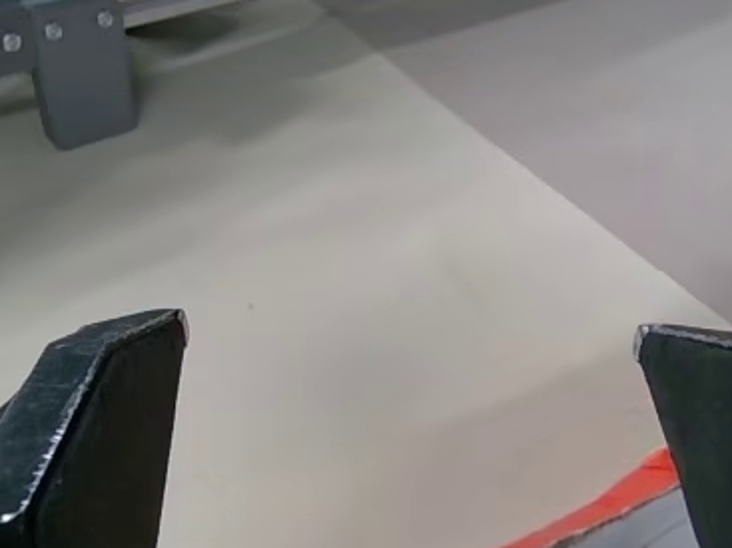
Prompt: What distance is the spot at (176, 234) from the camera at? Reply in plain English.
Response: Its depth is about 30.3 cm.

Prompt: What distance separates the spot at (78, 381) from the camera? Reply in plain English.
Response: Depth: 7.0 cm.

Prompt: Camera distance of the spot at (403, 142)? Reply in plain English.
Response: Roughly 36.6 cm.

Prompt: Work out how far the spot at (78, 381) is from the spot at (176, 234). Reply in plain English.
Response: Close to 23.9 cm.

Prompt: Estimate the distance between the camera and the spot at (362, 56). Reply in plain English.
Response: It's roughly 42.6 cm from the lens.

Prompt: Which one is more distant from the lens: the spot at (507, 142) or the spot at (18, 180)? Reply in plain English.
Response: I think the spot at (507, 142).

